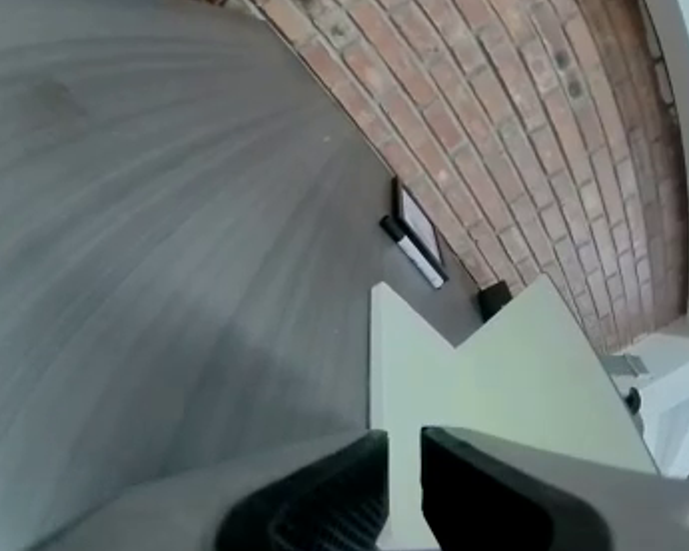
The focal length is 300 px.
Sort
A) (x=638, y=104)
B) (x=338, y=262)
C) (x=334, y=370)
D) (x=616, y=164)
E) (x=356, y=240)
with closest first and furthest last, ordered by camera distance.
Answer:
1. (x=334, y=370)
2. (x=338, y=262)
3. (x=356, y=240)
4. (x=638, y=104)
5. (x=616, y=164)

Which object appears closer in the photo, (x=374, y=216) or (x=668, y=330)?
(x=374, y=216)

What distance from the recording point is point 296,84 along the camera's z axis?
43.2cm

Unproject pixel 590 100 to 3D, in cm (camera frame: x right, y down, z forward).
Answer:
(51.4, -39.5, 47.0)

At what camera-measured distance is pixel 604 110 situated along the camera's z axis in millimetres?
472

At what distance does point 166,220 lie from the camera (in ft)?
0.482

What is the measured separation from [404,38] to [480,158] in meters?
0.294

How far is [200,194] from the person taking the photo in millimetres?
175

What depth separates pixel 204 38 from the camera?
0.883ft

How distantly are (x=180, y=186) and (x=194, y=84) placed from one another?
12.1 centimetres

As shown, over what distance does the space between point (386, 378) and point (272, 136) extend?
0.242 meters

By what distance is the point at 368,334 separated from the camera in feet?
0.778

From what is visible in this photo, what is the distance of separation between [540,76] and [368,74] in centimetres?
35.2

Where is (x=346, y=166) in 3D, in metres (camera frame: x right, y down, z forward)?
(0.000, -0.152, 0.413)

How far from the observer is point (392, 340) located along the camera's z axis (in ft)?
0.785

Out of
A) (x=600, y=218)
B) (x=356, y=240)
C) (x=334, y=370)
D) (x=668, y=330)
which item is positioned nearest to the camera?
(x=334, y=370)

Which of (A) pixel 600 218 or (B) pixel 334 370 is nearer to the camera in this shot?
(B) pixel 334 370

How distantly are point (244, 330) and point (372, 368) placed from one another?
0.331 feet

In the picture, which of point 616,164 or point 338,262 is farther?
point 616,164

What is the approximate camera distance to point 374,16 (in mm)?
467

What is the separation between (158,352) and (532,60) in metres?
0.724

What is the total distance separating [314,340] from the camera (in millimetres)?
187

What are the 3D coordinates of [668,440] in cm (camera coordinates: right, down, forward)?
(246.6, 131.7, 133.7)
